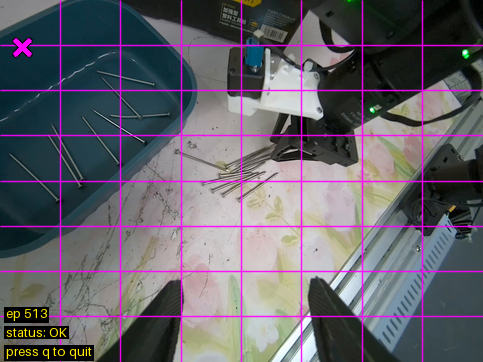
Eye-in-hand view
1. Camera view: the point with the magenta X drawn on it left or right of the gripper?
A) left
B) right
A)
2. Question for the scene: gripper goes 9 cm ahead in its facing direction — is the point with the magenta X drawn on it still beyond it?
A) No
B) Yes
B)
